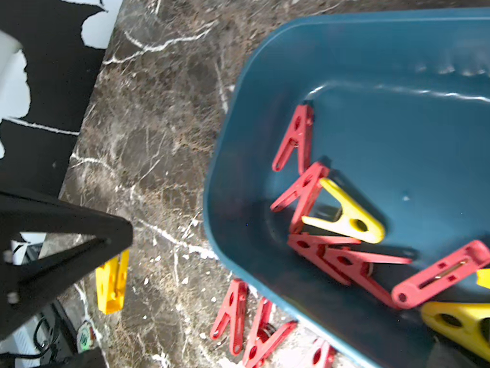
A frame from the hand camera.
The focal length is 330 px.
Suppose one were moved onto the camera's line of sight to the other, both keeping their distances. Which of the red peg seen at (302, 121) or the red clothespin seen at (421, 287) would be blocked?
The red peg.
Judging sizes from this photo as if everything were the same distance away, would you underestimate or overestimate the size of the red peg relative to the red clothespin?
Underestimate.
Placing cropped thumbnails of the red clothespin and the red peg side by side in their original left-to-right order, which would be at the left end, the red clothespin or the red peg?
The red peg.
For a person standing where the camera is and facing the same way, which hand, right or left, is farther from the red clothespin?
Left.
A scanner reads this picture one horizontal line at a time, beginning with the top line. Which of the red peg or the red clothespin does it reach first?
The red peg.
